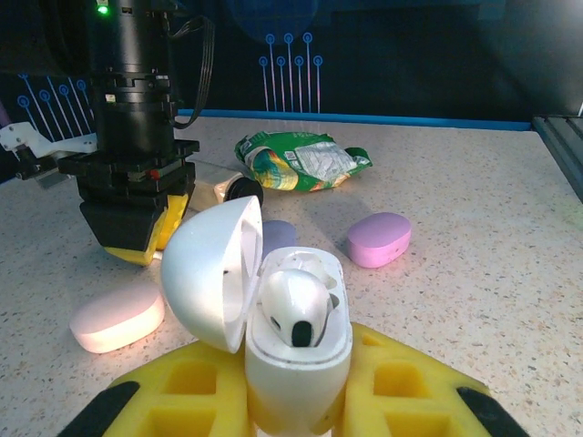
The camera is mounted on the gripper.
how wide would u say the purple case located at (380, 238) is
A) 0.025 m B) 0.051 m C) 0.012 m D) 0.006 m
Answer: B
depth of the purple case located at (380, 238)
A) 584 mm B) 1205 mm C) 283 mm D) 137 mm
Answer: C
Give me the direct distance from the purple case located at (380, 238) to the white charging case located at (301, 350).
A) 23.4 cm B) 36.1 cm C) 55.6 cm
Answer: A
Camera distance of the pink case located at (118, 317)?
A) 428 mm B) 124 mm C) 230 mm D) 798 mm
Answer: C
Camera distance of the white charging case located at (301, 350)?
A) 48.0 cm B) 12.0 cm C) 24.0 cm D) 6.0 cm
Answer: D
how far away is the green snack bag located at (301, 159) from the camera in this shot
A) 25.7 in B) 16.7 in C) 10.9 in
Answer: B
